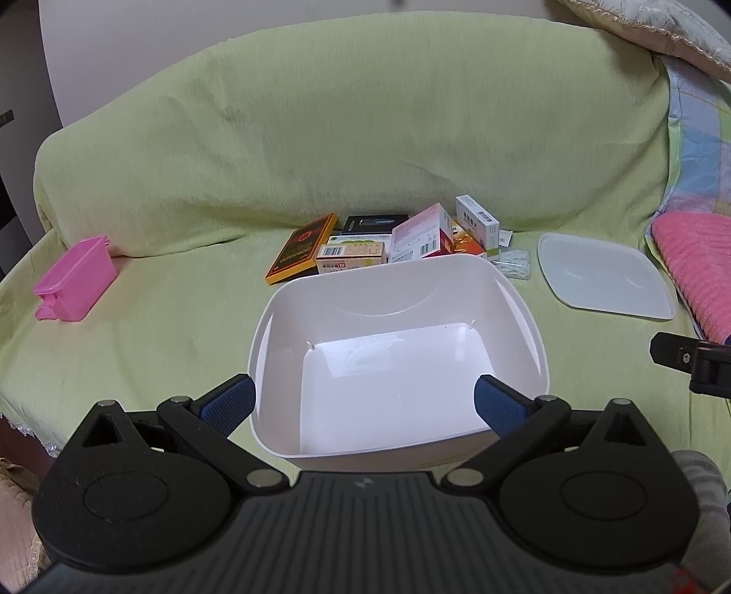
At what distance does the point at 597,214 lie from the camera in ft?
1.977

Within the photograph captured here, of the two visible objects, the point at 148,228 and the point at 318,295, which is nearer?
the point at 318,295

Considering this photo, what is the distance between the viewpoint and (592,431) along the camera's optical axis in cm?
6.9

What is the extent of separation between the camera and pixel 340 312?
1.480ft

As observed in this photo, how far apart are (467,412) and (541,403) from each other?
0.311 meters

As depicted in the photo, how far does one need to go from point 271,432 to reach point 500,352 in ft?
0.913

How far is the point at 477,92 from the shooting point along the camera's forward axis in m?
0.489

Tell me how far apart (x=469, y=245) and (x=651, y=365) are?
361mm

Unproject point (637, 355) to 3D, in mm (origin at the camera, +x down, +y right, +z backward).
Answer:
(85, 406, -392)

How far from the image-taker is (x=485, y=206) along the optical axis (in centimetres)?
61.7

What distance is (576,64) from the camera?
16.37 inches

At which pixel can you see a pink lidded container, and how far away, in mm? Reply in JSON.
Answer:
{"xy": [76, 285], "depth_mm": 607}

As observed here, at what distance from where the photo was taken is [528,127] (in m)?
0.505

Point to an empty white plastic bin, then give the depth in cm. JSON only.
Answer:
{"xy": [502, 292], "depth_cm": 37.4}

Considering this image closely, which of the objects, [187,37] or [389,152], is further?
[187,37]

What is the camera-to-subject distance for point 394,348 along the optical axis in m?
0.460

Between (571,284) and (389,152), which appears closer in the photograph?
(571,284)

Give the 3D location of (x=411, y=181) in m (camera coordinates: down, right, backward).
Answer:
(-0.219, 0.082, -0.611)

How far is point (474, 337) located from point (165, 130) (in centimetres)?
77.3
